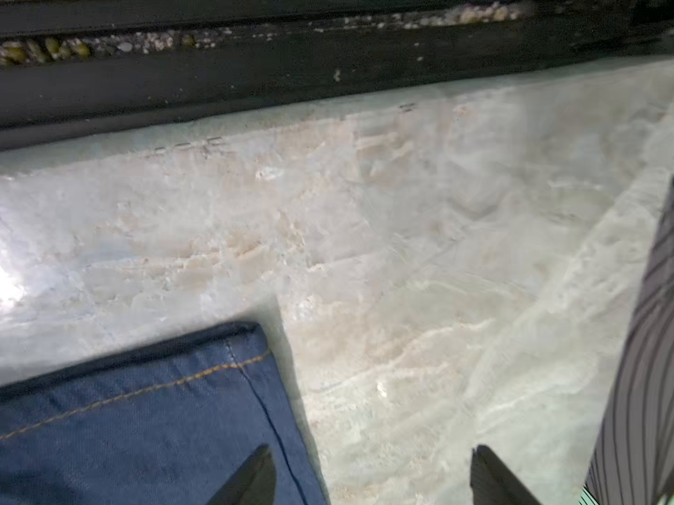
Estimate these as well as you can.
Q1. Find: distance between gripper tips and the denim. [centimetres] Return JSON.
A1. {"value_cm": 14.0}

